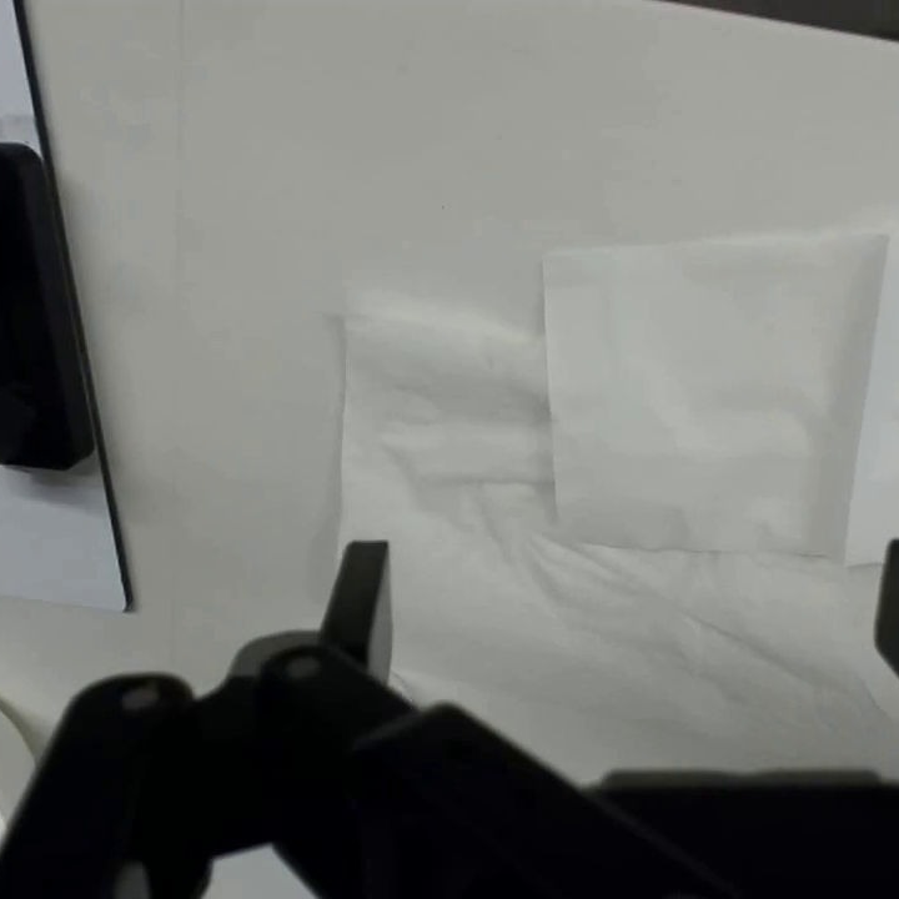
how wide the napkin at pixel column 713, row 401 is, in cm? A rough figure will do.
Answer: 12 centimetres.
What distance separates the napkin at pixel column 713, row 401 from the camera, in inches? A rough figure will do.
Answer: 14 inches.
